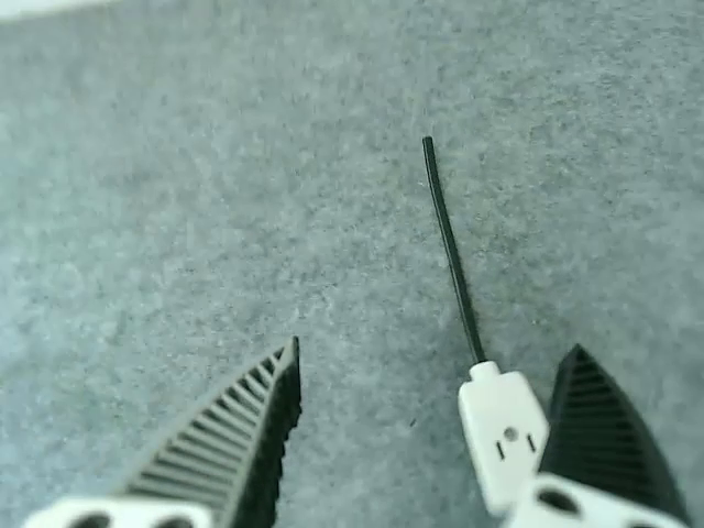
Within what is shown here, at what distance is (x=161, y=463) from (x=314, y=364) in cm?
15.3

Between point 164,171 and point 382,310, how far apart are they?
165 millimetres

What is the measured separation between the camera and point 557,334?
0.738 ft

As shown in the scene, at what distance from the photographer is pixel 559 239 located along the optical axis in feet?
0.802

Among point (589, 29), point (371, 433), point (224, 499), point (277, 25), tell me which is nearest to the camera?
point (224, 499)

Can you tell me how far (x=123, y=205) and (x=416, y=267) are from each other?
0.594 ft

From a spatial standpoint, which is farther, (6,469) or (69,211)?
(69,211)

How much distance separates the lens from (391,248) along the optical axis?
25.7 cm

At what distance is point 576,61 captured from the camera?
29.0cm

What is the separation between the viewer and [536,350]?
0.224 metres

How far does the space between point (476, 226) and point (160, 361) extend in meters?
0.175

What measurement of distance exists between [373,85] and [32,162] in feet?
0.754

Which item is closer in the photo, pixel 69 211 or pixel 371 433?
pixel 371 433

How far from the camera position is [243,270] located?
0.870 ft

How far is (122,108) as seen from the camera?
337 mm

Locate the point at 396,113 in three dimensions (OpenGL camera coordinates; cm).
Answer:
(2.7, 9.0, -29.6)

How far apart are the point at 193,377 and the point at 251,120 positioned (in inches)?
6.36

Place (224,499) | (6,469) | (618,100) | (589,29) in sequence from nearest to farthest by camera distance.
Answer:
1. (224,499)
2. (6,469)
3. (618,100)
4. (589,29)

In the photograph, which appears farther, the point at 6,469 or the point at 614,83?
the point at 614,83

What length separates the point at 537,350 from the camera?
22.4 cm

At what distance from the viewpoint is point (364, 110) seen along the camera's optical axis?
0.301 m

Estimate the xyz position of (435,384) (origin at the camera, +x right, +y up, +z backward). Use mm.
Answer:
(38, -54, -224)

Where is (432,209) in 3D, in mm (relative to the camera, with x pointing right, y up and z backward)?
(44, 29, -263)
